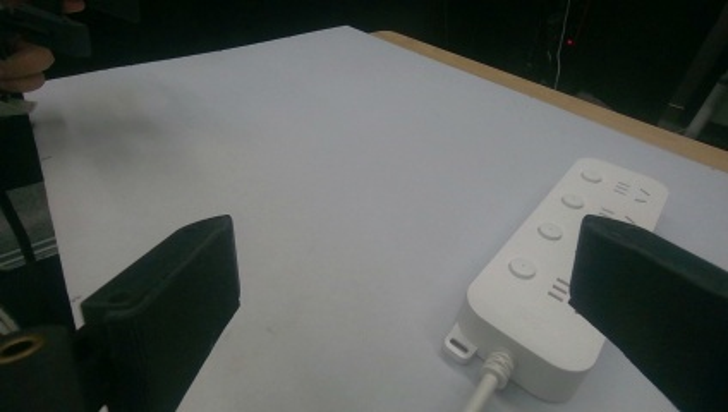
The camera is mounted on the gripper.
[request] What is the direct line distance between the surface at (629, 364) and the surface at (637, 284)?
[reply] 17 cm
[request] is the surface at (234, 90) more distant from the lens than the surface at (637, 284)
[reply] yes
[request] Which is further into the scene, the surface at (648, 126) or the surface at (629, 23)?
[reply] the surface at (629, 23)
